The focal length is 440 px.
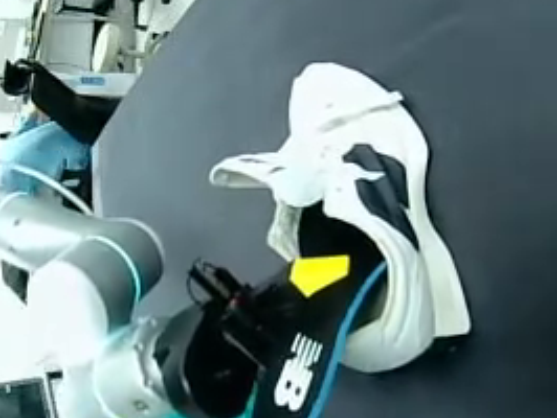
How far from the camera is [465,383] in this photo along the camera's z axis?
0.32 metres

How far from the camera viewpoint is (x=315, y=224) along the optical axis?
34.2 centimetres

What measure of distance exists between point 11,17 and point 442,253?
4.50m

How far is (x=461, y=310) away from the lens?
322 millimetres

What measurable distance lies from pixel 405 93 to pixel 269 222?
229 millimetres

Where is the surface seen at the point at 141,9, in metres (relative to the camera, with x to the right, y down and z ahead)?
(-1.081, -1.629, 3.170)

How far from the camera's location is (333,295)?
30.0cm

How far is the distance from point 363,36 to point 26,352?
10.273 ft

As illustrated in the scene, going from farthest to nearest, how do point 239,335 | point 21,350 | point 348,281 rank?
point 21,350 → point 239,335 → point 348,281

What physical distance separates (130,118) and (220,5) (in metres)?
0.38

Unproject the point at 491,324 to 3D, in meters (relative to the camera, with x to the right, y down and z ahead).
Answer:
(0.166, 0.086, 0.308)

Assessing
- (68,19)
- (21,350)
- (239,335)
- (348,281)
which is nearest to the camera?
(348,281)

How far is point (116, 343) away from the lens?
0.39 meters

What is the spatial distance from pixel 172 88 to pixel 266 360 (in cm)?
57.9

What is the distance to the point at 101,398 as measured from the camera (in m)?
0.38

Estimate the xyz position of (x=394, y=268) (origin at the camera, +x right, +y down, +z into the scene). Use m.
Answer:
(0.081, 0.041, 0.299)

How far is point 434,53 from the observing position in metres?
0.36

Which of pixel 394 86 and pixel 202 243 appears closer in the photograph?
pixel 394 86

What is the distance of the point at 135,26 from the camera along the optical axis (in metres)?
3.12

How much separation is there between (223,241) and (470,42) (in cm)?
41.0

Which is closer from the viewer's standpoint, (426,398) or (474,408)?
(474,408)

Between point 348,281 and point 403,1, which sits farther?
point 403,1

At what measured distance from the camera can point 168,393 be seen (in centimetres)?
29.4
